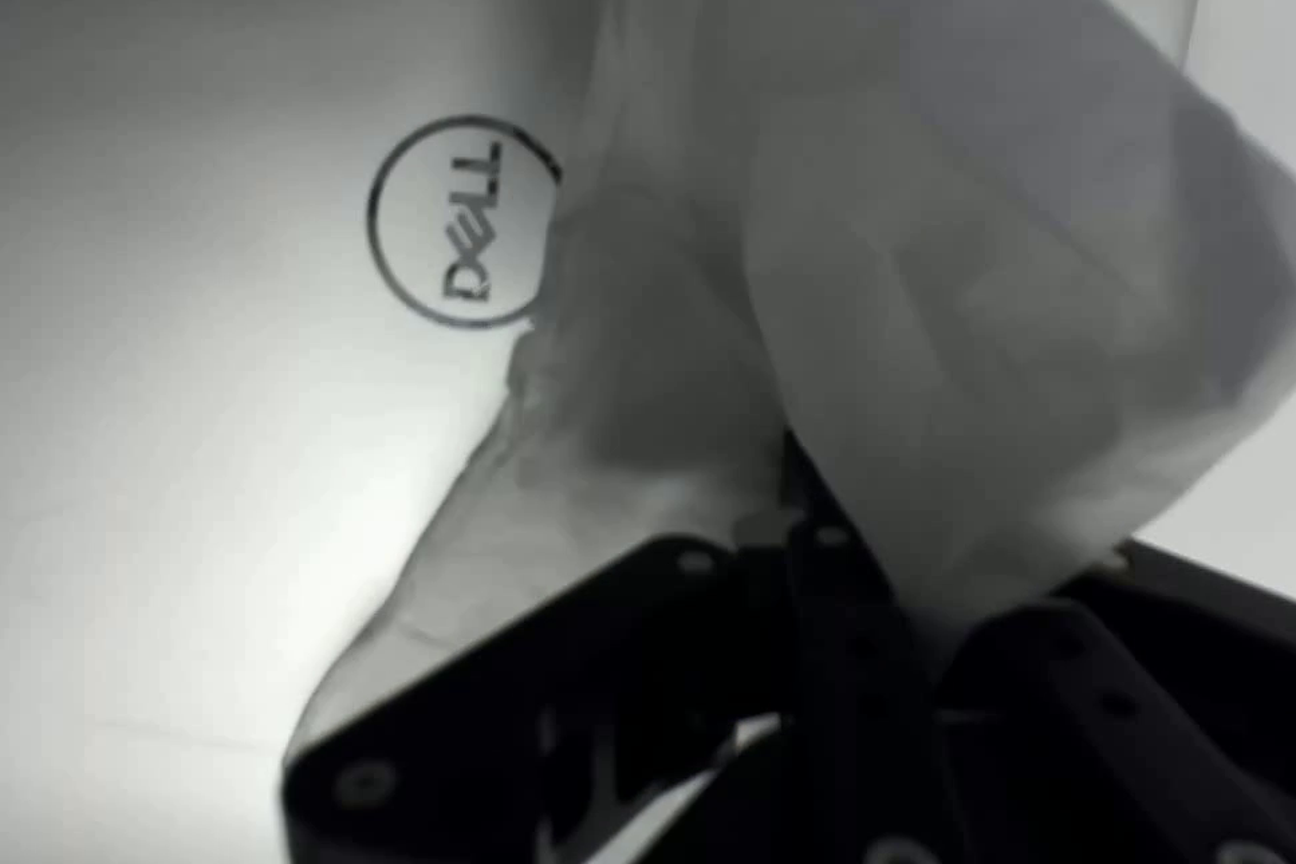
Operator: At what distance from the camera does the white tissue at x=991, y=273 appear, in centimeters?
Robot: About 11.9 cm
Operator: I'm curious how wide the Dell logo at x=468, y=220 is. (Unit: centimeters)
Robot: About 3.3 cm
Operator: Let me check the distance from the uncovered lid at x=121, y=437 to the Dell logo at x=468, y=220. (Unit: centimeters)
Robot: About 7.9 cm
